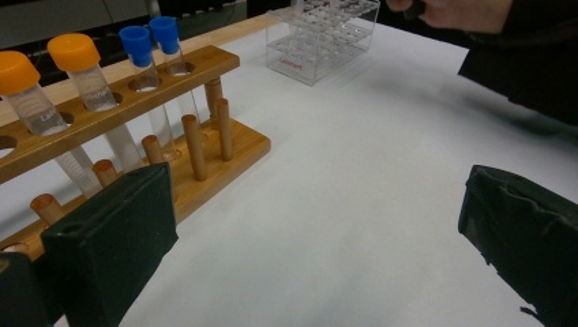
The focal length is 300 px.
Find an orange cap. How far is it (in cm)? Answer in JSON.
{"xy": [72, 51], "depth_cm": 15.0}
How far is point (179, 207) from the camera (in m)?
0.218
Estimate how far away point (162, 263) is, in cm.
20.1
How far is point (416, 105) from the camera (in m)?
0.359
